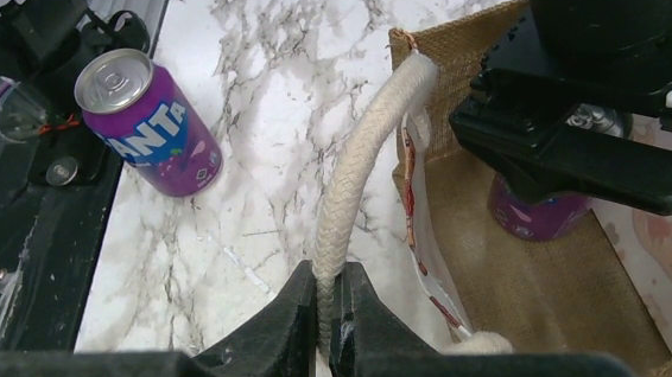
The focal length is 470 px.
How wide is the can at (131, 100), so I know how far to open the claw? about 6.1 cm
What's the depth of the canvas bag at (560, 295) in this frame? about 32.0 cm
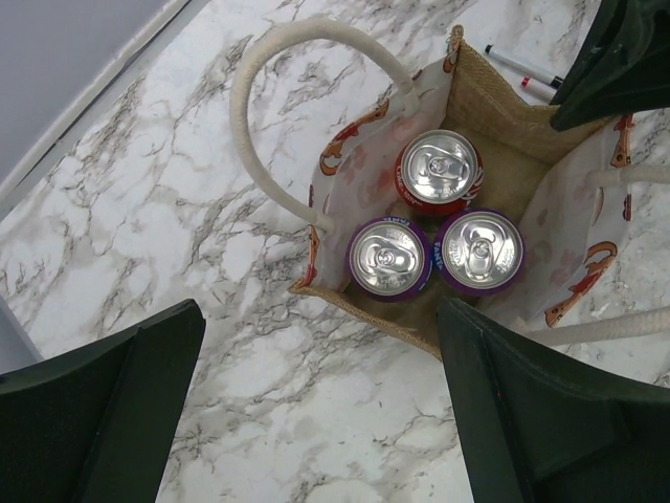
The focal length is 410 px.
How wide is the purple can at (389, 262), so I know how far to open the claw? about 6.4 cm
What's the depth of the purple can at (389, 262) in this frame? about 29.5 cm
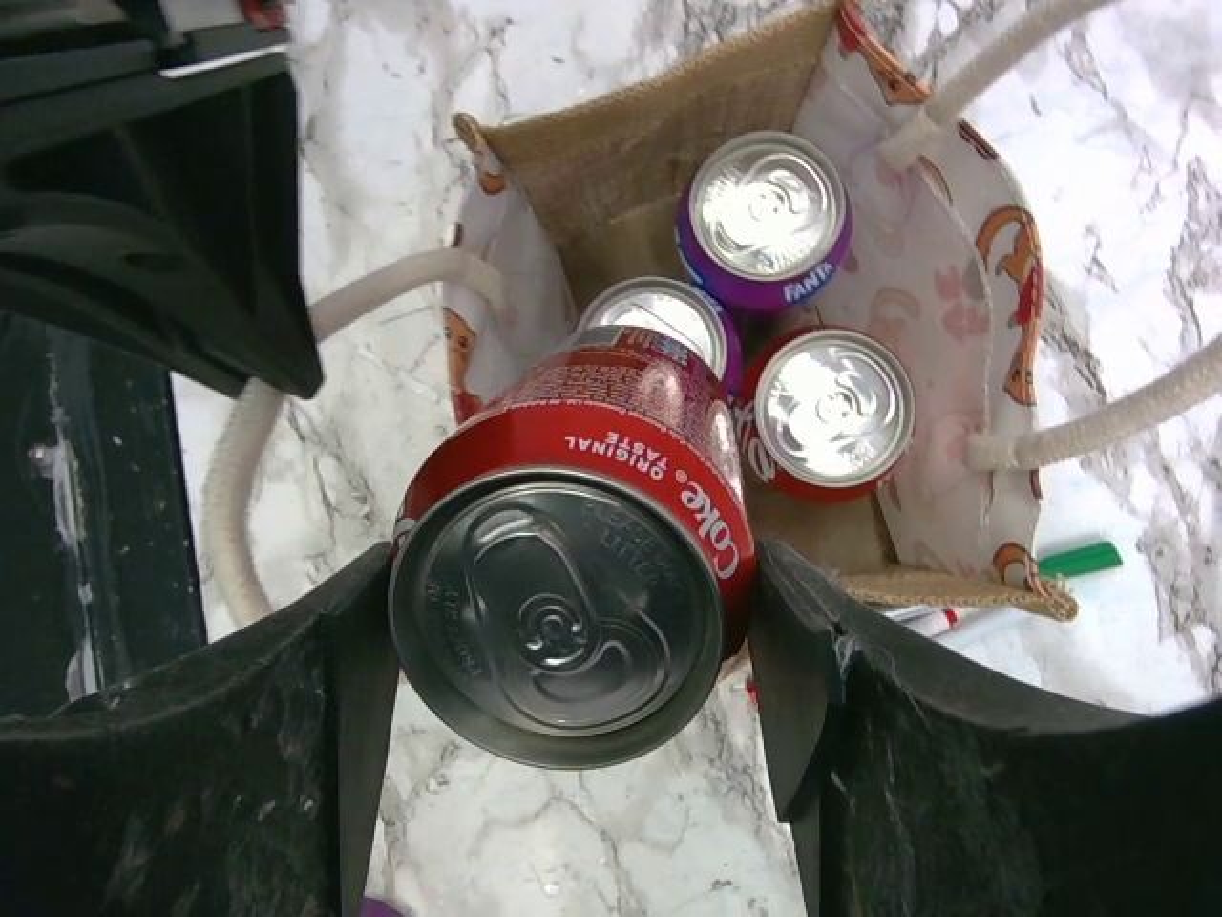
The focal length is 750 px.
What's the depth of the red can at (575, 574) in this frame? about 11.8 cm
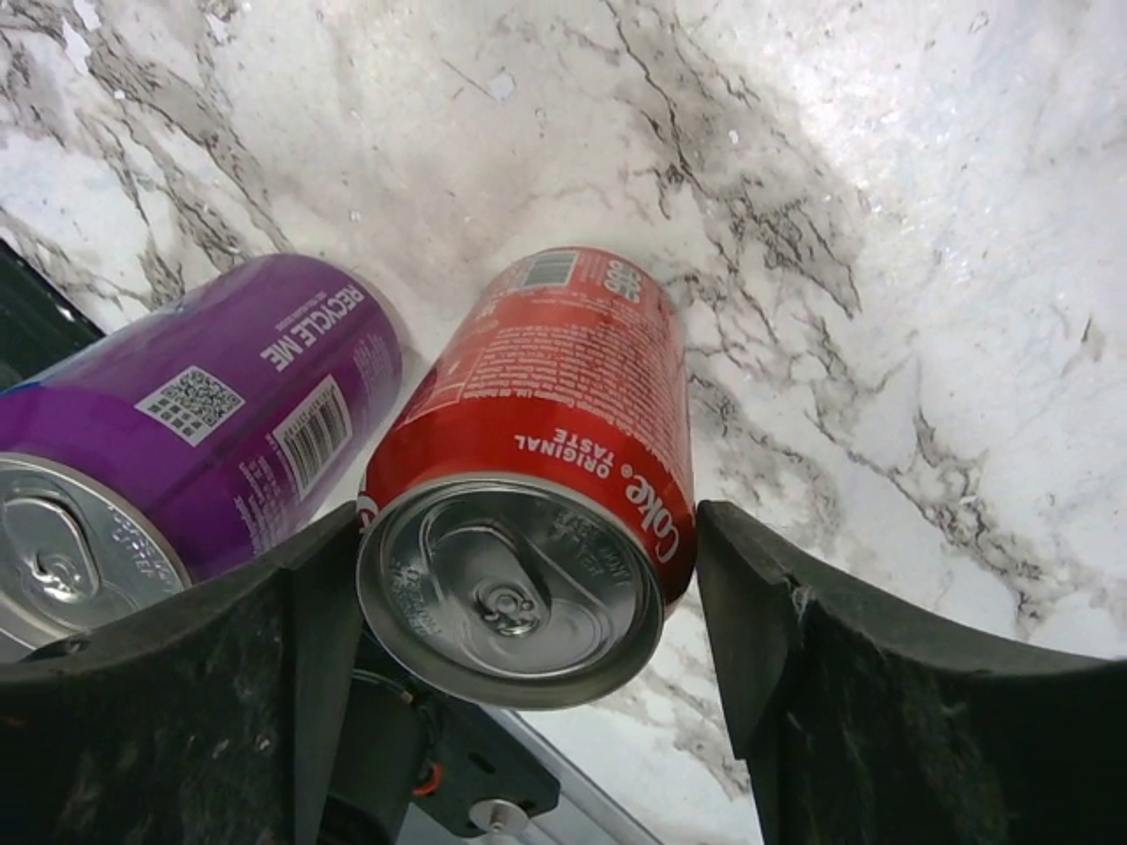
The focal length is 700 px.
What's the depth of the red can at (530, 550) in this frame? about 12.0 cm
